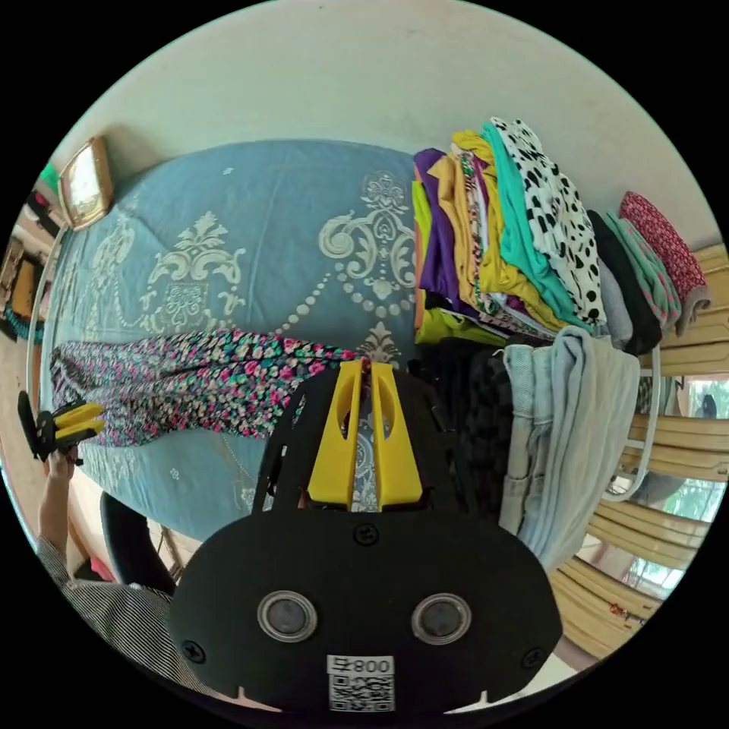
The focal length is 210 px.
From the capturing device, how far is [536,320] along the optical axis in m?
0.246

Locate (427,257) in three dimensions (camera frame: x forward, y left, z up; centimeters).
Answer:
(30.9, -9.8, 18.6)

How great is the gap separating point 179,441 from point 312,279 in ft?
1.559

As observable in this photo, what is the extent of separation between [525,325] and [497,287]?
96 mm

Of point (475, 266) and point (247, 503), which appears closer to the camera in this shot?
point (475, 266)

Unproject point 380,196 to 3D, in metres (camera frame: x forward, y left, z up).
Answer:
(0.419, -0.034, 0.430)

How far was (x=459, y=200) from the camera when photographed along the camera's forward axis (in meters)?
0.272

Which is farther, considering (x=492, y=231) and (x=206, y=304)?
(x=206, y=304)

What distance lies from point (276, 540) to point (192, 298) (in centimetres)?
53.4

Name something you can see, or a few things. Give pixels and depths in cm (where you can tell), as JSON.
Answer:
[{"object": "floral pants", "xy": [197, 379]}, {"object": "bedspread", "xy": [250, 228], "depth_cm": 37.9}]

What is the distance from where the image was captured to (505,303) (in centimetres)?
24.8

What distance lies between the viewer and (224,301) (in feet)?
1.247

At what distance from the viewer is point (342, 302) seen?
415mm

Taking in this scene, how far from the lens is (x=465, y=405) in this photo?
0.269 meters

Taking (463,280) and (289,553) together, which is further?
(463,280)

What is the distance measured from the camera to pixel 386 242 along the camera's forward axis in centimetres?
42.4

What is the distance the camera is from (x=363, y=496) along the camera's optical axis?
421mm
